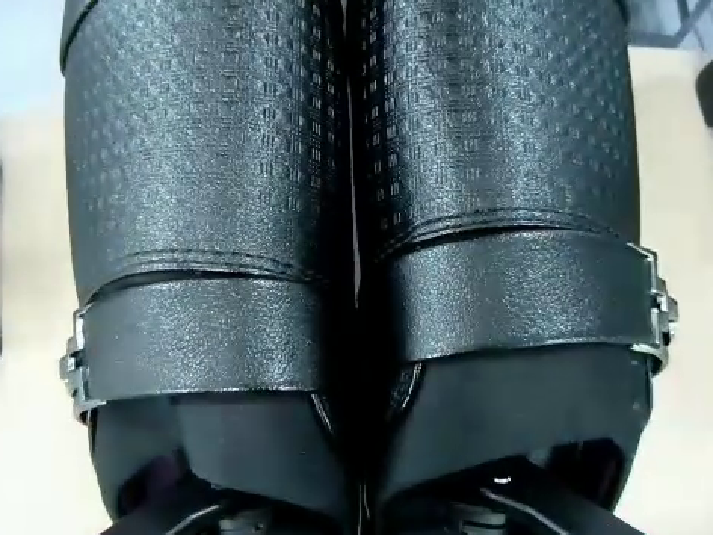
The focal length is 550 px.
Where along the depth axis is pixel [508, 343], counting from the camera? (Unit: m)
Depth: 0.093 m.
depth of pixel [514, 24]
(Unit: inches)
The camera is 3.9 in from pixel [514, 24].
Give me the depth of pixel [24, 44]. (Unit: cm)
It's about 116.1 cm away.
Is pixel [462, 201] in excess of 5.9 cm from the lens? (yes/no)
yes
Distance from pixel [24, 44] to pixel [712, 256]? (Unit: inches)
Close to 59.2 in.
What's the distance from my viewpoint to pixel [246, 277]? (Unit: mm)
I'd say 95 mm.
